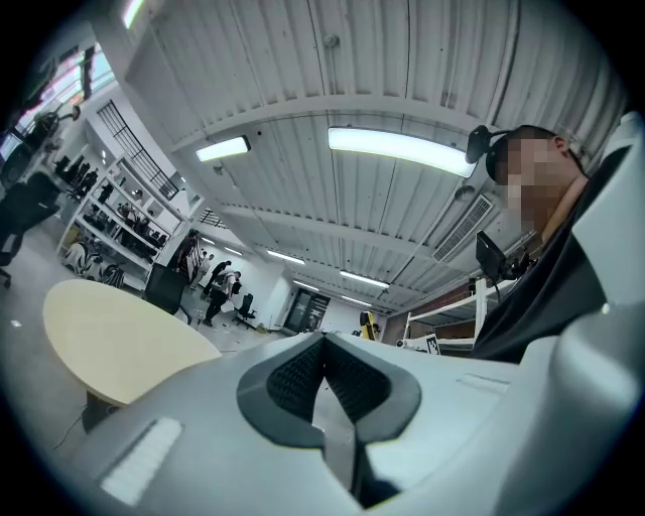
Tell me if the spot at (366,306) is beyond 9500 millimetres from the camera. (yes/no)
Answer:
no
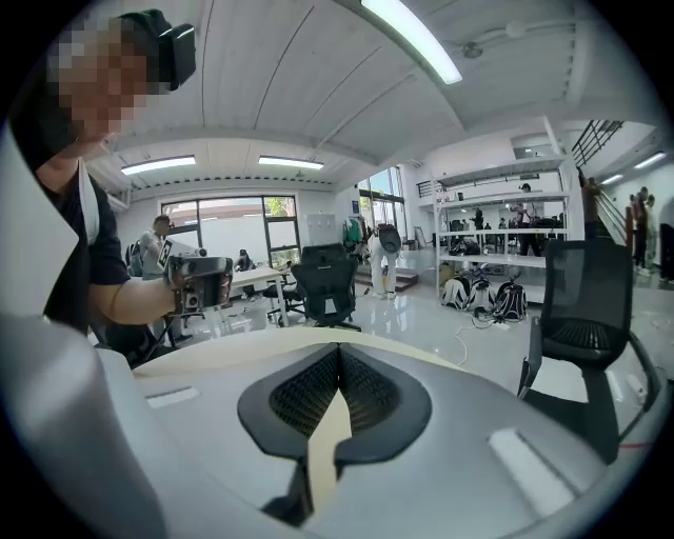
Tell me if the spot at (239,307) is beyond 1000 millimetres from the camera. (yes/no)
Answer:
yes
